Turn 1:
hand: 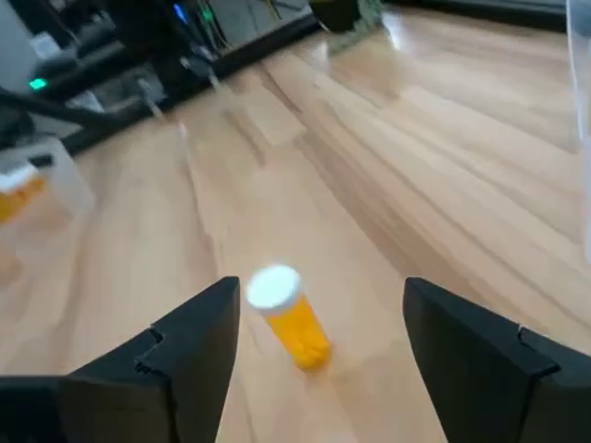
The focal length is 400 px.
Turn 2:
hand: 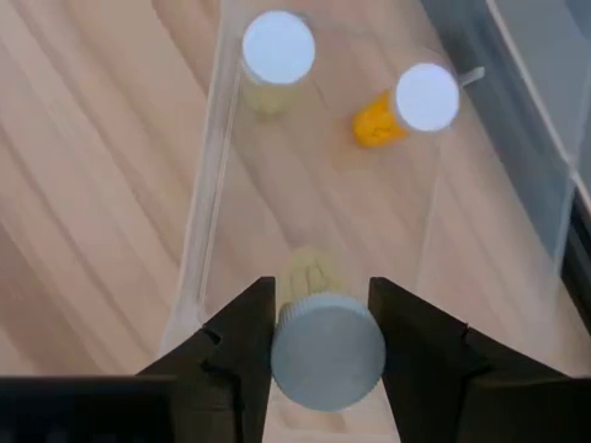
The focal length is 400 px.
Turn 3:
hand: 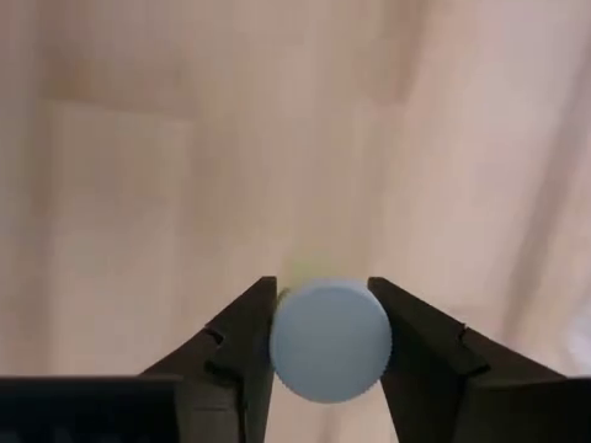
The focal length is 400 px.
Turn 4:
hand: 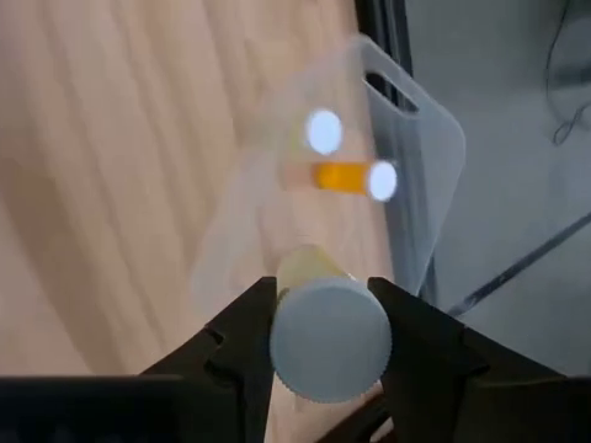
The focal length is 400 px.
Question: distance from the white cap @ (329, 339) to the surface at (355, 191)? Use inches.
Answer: 8.9

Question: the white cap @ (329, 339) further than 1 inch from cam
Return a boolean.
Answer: True

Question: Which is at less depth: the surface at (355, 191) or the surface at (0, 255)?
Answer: surface at (0, 255)

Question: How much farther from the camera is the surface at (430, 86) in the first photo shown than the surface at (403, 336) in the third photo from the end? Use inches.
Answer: 12.6

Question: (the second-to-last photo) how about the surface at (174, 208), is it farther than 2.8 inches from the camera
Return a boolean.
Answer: True

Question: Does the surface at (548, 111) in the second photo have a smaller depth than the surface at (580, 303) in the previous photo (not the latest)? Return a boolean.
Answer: True

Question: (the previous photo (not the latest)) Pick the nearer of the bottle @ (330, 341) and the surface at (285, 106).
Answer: bottle @ (330, 341)

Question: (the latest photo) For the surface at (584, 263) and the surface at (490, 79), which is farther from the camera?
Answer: surface at (584, 263)

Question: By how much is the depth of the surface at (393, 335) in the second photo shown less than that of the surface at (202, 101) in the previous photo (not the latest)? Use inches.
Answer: 2.0

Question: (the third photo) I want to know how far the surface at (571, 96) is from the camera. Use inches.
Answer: 8.8

